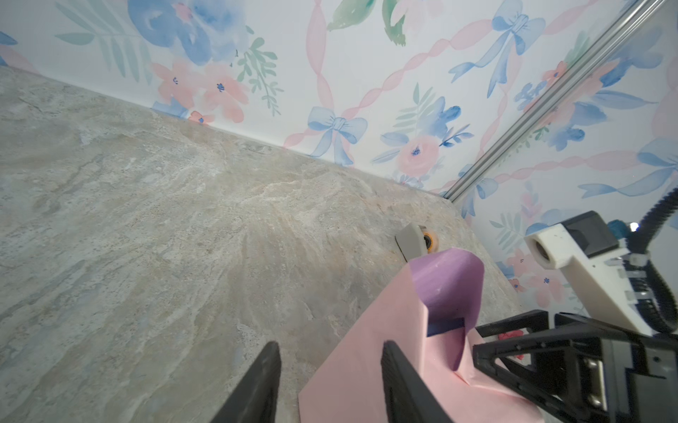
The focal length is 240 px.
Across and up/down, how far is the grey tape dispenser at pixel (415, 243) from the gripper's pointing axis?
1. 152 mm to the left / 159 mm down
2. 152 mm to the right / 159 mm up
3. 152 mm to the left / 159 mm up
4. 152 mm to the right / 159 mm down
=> 4
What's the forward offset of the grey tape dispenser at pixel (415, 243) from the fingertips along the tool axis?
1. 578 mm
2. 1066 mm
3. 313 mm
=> 3
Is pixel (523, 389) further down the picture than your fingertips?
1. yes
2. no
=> 1
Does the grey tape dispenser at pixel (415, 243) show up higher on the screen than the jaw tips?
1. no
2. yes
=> 2
